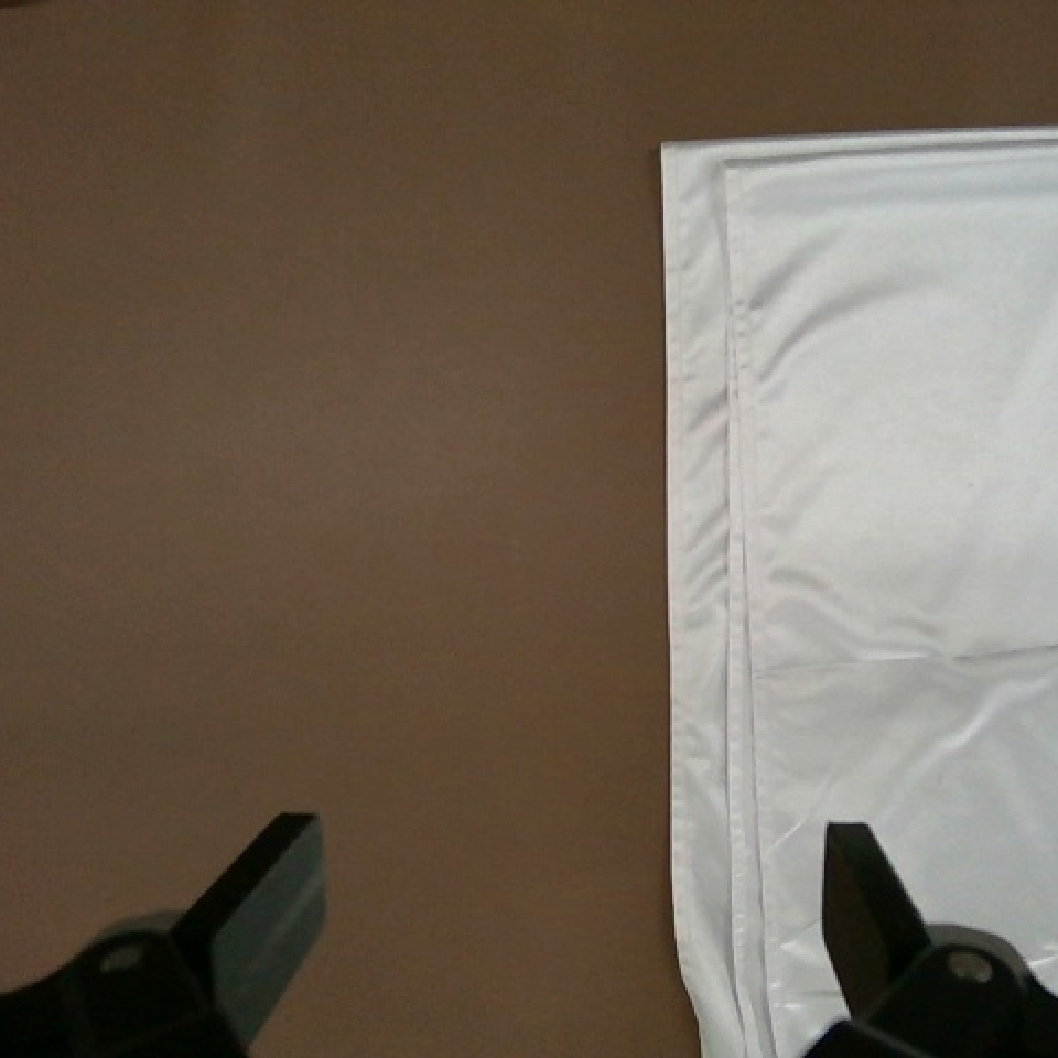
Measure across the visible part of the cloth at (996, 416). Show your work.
True span ~ 57.2 cm
Edge pixels: (995, 132), (998, 932)
Apparent span = sqrt((998 - 995)**2 + (932 - 132)**2) = 800 px
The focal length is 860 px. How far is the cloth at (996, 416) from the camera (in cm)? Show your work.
Depth = focal length * true span / apparent span = 860 * 57.2 / 800 = 61.5 cm
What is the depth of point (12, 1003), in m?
0.104
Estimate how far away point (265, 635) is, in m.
0.623
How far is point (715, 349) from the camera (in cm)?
60.1
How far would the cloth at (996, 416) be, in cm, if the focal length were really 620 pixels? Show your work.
Depth = focal length * true span / apparent span = 620 * 57.2 / 800 = 44.3 cm
